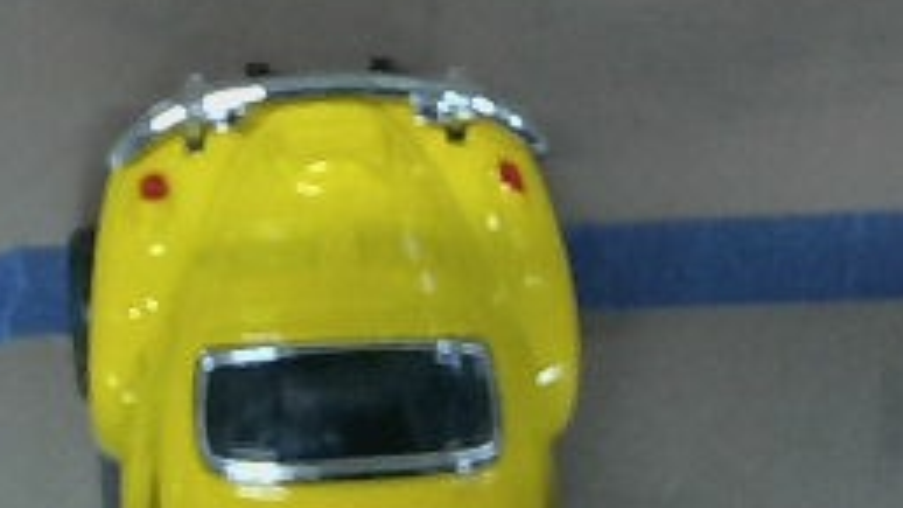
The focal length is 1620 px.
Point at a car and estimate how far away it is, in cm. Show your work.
Position in the image: (327, 299)
Opposite edges: (120, 472), (551, 472)
Apparent size = 551 − 120 = 431 px
Real size ≈ 4.0 cm
Depth = focal length × real size / apparent size = 1620 × 4.0 / 431 = 15.0 cm
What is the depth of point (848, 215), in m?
0.171
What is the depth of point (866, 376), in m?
0.177
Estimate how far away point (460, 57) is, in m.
0.165
